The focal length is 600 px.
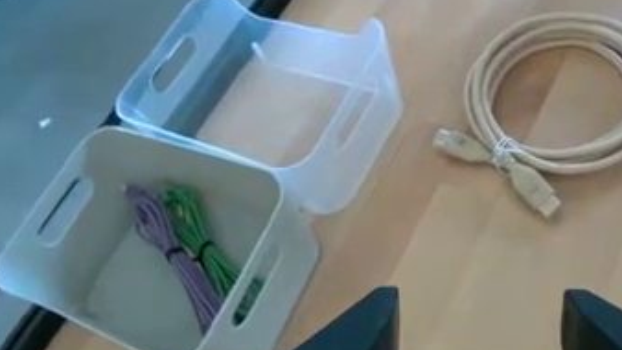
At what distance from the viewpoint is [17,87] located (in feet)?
7.807

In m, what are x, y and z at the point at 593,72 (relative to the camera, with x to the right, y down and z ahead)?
(0.218, -0.081, 0.436)

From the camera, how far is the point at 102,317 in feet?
1.641

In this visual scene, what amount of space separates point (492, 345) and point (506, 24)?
10.91 inches

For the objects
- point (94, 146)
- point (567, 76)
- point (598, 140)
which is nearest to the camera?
point (598, 140)

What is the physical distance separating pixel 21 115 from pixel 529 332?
7.373 feet

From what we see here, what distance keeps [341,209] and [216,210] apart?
10.5 centimetres

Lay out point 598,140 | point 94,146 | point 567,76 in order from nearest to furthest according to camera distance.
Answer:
point 598,140
point 567,76
point 94,146

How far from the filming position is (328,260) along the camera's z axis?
0.447 meters

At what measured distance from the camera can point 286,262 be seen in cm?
41.3

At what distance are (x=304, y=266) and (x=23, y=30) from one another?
2478 mm

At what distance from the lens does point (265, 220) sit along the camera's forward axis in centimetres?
48.3

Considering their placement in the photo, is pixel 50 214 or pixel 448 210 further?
pixel 50 214

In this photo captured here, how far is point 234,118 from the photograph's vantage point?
0.560m

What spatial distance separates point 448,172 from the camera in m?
0.444

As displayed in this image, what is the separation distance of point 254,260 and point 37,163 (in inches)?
75.61

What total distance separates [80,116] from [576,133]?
1.981 m

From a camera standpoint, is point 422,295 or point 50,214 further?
point 50,214

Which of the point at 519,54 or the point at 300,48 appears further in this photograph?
the point at 300,48

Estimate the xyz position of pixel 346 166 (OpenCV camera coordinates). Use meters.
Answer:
(0.028, -0.006, 0.446)

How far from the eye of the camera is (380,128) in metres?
0.470

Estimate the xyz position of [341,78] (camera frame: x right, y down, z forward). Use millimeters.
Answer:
(28, -85, 534)

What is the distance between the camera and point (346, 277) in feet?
1.420
